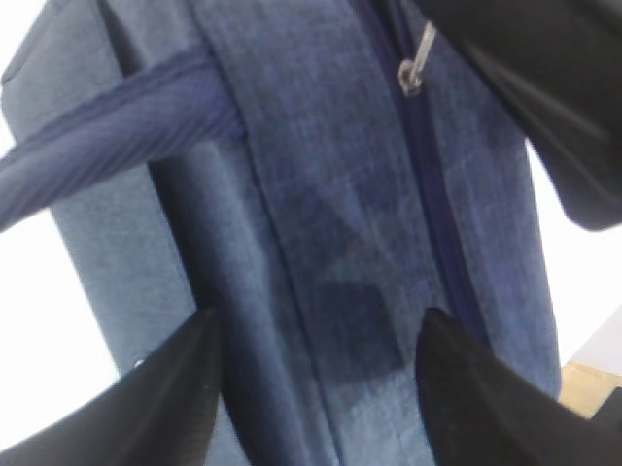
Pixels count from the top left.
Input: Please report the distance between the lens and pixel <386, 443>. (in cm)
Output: Depth: 11.0 cm.
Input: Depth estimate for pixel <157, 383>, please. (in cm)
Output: Roughly 8.2 cm.
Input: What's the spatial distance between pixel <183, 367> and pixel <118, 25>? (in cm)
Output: Around 6.5 cm.
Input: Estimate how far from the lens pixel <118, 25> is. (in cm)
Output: Maybe 9.0 cm.
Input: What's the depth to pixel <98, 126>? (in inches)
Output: The camera is 3.1 in from pixel <98, 126>.
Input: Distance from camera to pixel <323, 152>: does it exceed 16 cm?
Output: Nope
